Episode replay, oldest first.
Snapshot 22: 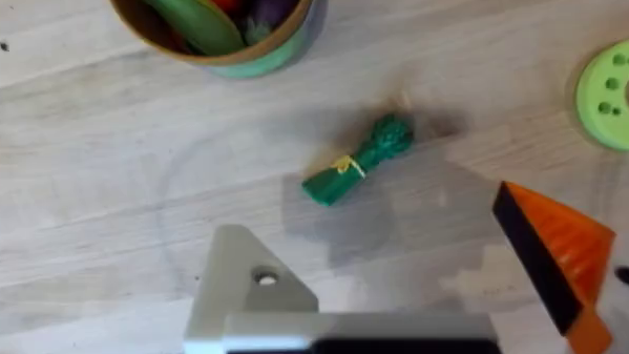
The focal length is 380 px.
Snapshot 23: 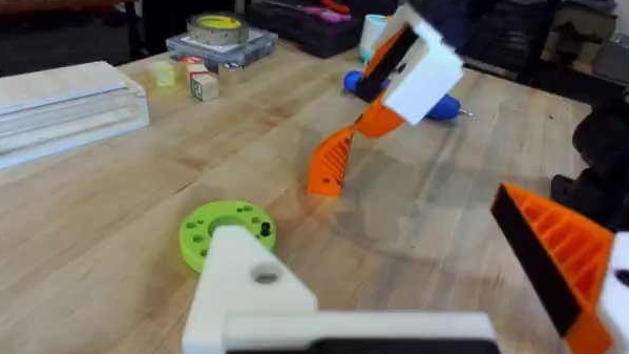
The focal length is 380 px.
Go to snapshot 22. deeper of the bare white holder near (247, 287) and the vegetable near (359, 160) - The vegetable
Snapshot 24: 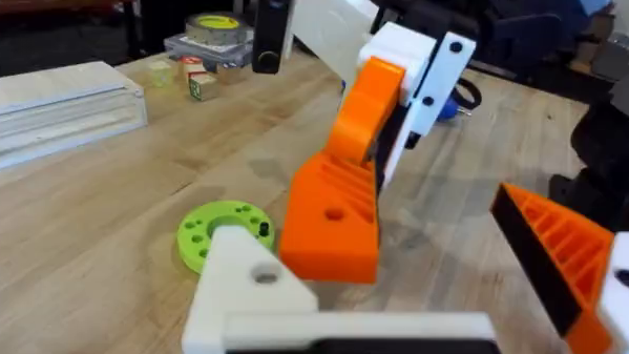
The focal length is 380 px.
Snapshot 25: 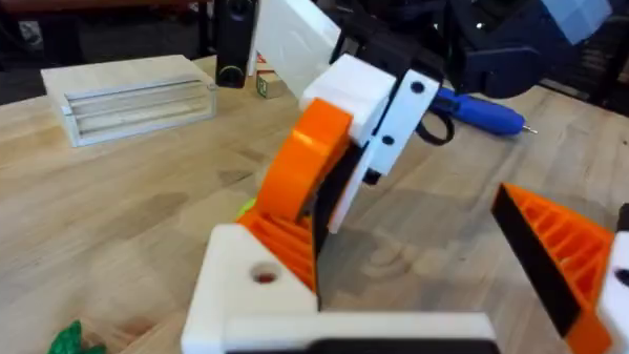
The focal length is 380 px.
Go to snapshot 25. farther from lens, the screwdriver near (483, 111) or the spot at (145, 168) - The screwdriver near (483, 111)
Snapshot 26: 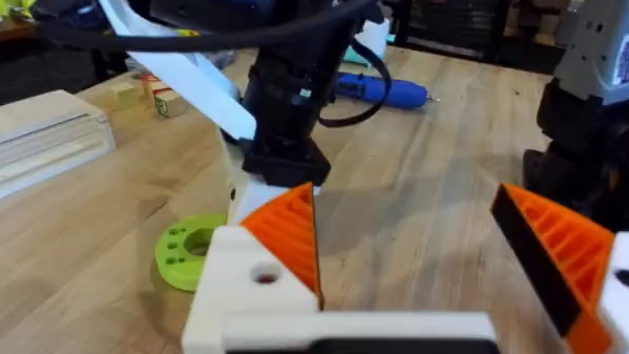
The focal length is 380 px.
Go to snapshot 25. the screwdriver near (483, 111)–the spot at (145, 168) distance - 0.512m
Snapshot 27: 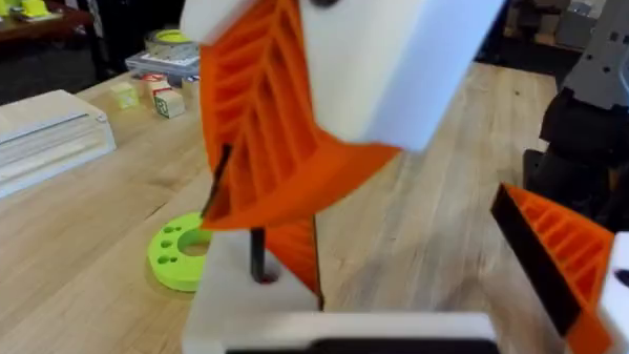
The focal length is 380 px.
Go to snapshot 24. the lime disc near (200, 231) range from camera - 0.354m
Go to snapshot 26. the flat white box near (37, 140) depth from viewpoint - 0.457m
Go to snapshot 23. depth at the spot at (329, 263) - 0.370m
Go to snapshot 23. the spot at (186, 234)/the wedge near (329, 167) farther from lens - The wedge near (329, 167)
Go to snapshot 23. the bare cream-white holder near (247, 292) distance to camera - 0.103m
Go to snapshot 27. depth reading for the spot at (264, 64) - 0.121m
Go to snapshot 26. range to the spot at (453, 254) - 0.394m
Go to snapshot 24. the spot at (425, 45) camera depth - 0.214m
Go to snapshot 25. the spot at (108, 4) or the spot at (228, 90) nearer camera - The spot at (228, 90)
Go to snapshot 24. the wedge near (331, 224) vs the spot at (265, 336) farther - The wedge near (331, 224)
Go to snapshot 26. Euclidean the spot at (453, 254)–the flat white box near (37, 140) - 0.493m
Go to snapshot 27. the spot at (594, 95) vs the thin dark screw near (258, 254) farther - The spot at (594, 95)
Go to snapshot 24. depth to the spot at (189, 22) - 0.713m
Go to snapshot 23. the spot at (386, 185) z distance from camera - 0.486m
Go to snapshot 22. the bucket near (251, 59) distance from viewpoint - 0.253m
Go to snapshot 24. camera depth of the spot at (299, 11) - 0.313m
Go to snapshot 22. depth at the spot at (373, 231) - 0.329m
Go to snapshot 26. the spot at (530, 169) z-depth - 0.514m
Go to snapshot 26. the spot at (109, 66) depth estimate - 2.679m
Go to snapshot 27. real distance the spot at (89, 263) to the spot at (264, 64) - 0.328m
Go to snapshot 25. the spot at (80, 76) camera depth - 0.491m
